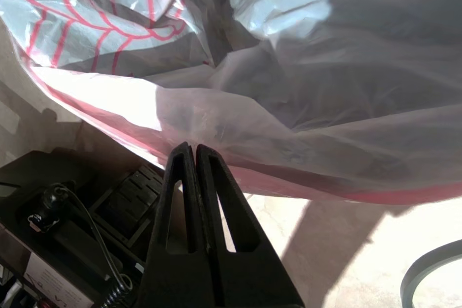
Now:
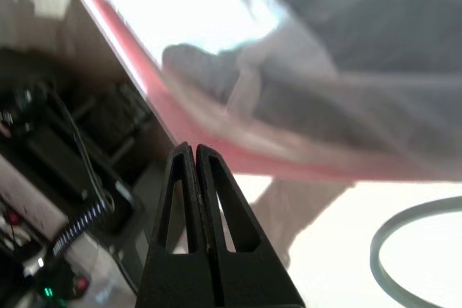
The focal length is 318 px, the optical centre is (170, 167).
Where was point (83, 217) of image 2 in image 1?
[106, 298]
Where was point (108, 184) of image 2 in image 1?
[128, 266]
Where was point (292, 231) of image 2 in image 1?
[321, 292]
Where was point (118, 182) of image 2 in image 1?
[137, 263]
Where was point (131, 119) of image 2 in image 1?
[144, 202]
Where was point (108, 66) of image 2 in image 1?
[122, 156]
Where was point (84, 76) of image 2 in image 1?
[103, 167]
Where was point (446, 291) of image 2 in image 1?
out of view
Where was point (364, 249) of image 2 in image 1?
[399, 303]
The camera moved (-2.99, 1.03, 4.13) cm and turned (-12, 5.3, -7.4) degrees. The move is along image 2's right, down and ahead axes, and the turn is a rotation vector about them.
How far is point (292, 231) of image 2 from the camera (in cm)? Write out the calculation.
Same point in image 1: (321, 292)
Lens distortion: small
Corrected for the turn = (321, 292) rotated by (12, -5.3, 7.4) degrees = (267, 232)
Parallax in x = 267 - 292 = -25 px
Pixels from centre = 267 - 170 = 97 px
Depth = (focal length * move right - pixels from centre * move ahead) / parallax = (318 * (-2.99) - 97 * 4.13) / (-25) = (-950.82 - 400.61) / (-25) = -1351.43 / (-25) = 54.1 cm
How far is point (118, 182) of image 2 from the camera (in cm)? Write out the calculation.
Same point in image 1: (137, 263)
Lens distortion: small
Corrected for the turn = (137, 263) rotated by (12, -5.3, 7.4) degrees = (101, 188)
Parallax in x = 101 - 118 = -17 px
Pixels from centre = 101 - 170 = -69 px
Depth = (focal length * move right - pixels from centre * move ahead) / parallax = (318 * (-2.99) - (-69) * 4.13) / (-17) = (-950.82 - (-284.97)) / (-17) = -665.85 / (-17) = 39.2 cm
